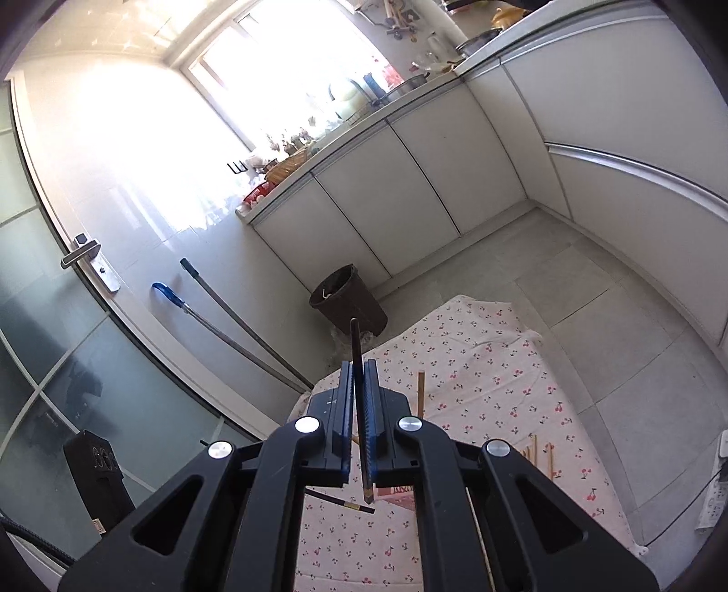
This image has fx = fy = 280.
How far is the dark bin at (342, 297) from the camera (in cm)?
123.1
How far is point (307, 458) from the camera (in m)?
0.067
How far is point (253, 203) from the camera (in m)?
1.276
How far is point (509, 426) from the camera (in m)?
0.356
